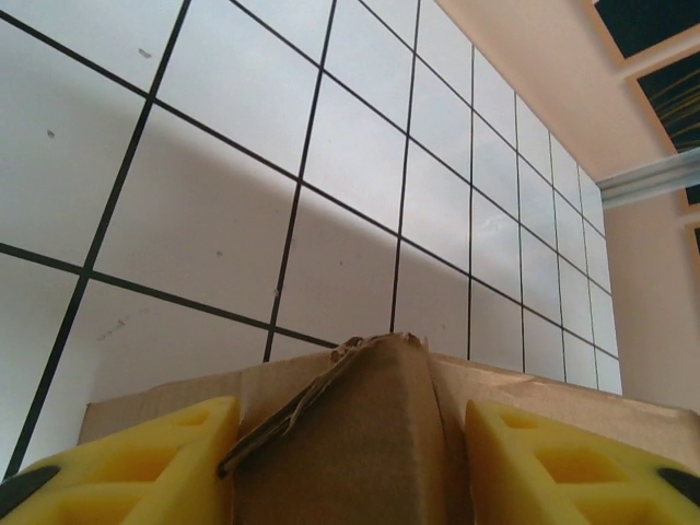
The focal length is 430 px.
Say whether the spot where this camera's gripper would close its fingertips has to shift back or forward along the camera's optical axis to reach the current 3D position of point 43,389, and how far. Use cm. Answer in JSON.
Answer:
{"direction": "forward", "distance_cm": 7.9}

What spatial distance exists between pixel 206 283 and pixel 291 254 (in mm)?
60

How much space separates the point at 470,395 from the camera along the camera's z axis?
9.8cm

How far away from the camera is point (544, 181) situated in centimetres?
58.0

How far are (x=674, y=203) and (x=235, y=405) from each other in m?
0.87

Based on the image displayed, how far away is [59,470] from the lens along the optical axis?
0.210 ft

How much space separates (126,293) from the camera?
202mm

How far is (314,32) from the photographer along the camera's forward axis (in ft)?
1.08

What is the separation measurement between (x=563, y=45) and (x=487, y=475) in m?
0.62

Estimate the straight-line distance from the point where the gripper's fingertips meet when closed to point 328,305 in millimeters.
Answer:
190

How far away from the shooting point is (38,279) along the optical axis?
17.9cm

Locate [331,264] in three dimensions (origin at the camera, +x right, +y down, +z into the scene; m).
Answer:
(-0.011, -0.001, 0.292)

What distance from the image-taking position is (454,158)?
1.417ft

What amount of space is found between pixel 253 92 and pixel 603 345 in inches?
22.84

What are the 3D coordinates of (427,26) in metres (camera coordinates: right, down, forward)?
(0.082, -0.248, 0.448)

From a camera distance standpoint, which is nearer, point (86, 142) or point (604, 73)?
point (86, 142)

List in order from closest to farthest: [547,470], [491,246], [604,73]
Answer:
[547,470] < [491,246] < [604,73]

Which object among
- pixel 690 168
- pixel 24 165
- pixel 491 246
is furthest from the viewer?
pixel 690 168

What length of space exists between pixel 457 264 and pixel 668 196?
1.879ft

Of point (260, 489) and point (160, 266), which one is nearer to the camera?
point (260, 489)

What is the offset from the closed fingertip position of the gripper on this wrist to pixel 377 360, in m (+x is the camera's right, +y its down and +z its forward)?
(0.004, -0.017, -0.014)

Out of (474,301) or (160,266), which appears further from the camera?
(474,301)

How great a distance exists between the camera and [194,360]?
8.53 inches

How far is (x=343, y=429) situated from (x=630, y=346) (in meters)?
0.77

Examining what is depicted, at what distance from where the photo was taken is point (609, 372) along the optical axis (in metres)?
0.60

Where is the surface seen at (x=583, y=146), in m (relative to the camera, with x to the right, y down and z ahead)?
(0.390, -0.197, 0.711)

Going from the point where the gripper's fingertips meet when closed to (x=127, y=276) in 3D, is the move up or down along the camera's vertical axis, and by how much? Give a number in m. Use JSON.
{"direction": "up", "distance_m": 0.029}
